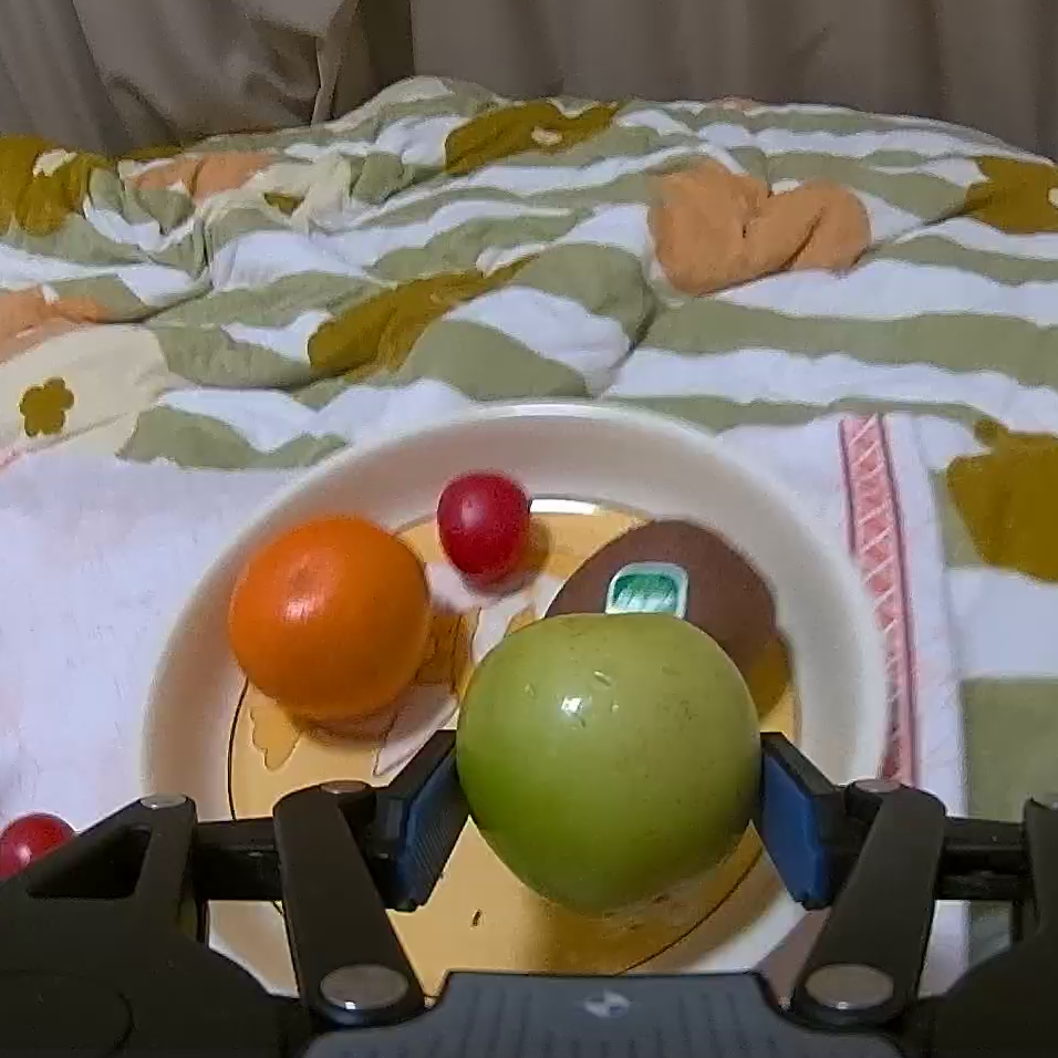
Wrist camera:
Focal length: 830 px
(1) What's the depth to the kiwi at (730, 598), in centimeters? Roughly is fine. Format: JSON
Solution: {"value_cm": 20}
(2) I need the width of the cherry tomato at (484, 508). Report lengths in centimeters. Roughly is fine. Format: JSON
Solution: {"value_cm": 3}
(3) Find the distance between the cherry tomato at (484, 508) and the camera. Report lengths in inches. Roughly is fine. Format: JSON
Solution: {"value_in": 10}
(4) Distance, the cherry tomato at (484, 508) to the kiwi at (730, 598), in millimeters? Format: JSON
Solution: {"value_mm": 87}
